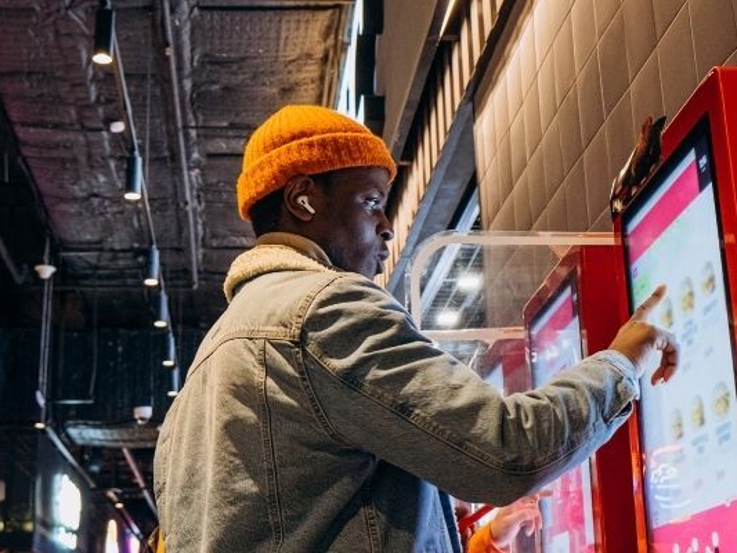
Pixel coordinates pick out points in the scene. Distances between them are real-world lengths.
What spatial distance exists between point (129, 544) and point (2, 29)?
19761 millimetres

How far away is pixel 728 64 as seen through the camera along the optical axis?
1994mm

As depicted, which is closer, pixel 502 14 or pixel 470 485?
pixel 470 485

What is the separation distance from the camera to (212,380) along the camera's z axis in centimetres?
159

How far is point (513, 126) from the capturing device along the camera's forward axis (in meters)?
3.69

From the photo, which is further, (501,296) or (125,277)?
(125,277)

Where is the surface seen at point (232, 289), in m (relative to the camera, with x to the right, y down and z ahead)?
(-0.21, 0.02, 1.76)

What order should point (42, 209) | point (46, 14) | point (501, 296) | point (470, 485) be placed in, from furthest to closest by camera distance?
point (42, 209) > point (46, 14) > point (501, 296) > point (470, 485)

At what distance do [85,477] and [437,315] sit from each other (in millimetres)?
16029

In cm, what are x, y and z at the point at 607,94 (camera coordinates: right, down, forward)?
(56, -42, 270)

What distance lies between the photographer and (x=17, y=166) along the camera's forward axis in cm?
1183

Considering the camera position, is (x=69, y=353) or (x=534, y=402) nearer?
(x=534, y=402)

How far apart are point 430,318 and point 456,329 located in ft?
0.24

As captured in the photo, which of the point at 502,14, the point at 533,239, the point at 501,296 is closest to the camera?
the point at 533,239

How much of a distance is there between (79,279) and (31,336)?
1.08 m

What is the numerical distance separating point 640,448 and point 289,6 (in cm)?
623

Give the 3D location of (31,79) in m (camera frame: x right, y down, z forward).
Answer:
(-2.40, -1.40, 8.24)

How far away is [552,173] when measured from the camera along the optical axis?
3.17 meters

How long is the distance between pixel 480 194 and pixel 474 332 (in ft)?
5.26

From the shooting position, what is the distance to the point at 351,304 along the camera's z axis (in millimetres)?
1482

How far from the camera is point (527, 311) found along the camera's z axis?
2451mm

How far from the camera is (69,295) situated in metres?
15.1

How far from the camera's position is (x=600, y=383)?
4.80 ft
